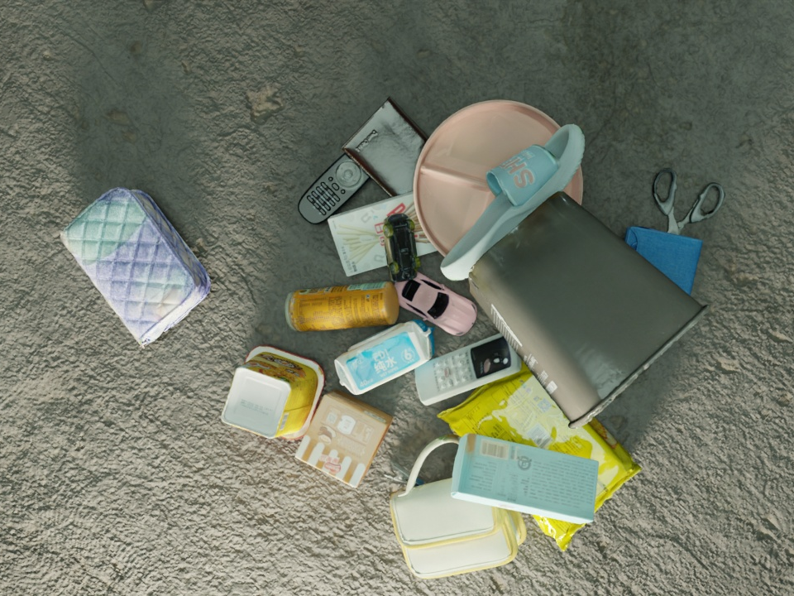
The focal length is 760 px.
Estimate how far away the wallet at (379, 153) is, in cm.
103.2
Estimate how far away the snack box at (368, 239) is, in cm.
103.6
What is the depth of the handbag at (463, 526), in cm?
99.2
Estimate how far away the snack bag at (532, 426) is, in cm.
101.3
